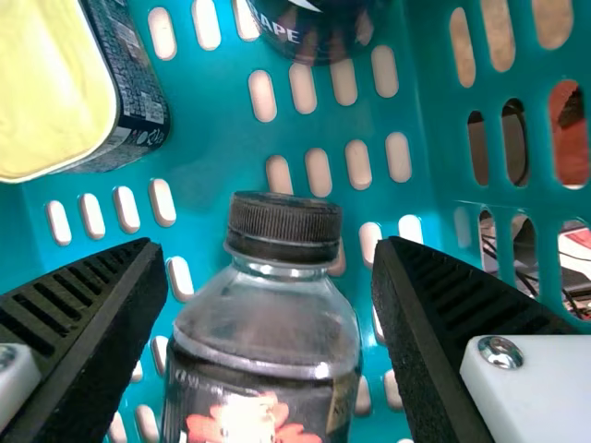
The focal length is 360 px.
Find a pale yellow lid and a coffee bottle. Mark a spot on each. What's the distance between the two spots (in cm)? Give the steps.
Pale yellow lid: at (46, 83), depth ≈ 11.3 cm
Coffee bottle: at (263, 351), depth ≈ 10.5 cm
Offset in the image plane ≈ 10.7 cm
Depth offset = 11.3 - 10.5 = 0.8 cm
Straight-line distance = √(offset in the image plane² + depth offset²) = √(10.7² + 0.8²) = 10.7 cm
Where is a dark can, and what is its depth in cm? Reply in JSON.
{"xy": [309, 28], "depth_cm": 11.0}
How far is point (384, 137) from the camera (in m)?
0.16
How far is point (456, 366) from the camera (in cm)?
6.9
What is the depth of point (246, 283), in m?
0.12
